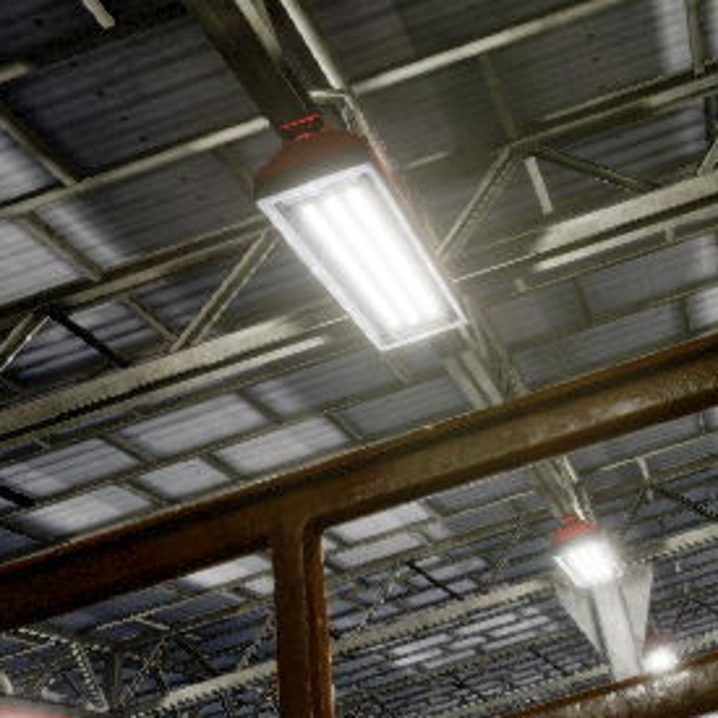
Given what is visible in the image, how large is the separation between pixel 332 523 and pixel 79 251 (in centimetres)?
540

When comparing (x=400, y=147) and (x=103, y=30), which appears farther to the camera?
(x=400, y=147)

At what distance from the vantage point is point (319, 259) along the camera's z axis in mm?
4671

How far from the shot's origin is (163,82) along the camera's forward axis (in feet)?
17.6

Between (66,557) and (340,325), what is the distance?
12.9 ft

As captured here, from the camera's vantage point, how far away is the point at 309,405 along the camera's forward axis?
9.02 meters

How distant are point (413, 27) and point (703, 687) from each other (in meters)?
4.62

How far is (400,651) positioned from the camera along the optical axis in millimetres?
18090

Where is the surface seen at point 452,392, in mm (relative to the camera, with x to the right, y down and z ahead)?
(1078, 332, 9161)

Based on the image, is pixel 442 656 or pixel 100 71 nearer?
pixel 100 71

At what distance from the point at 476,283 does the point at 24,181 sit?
3.07 metres

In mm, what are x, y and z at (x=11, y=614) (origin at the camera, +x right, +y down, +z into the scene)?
(-663, 494, 1930)

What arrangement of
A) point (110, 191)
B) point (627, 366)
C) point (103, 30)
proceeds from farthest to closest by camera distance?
point (110, 191), point (103, 30), point (627, 366)

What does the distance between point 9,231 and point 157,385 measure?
5.07ft

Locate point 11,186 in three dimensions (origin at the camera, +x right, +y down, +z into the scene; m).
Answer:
(-2.22, -1.19, 6.05)

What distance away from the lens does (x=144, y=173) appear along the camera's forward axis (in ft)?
19.8

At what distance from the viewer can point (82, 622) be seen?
13537 mm

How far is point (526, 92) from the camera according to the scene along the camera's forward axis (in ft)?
18.4

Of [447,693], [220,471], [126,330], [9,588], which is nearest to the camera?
[9,588]

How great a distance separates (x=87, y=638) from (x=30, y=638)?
0.75m

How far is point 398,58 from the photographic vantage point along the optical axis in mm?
5304

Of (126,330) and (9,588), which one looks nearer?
(9,588)

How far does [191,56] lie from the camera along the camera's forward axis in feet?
17.1
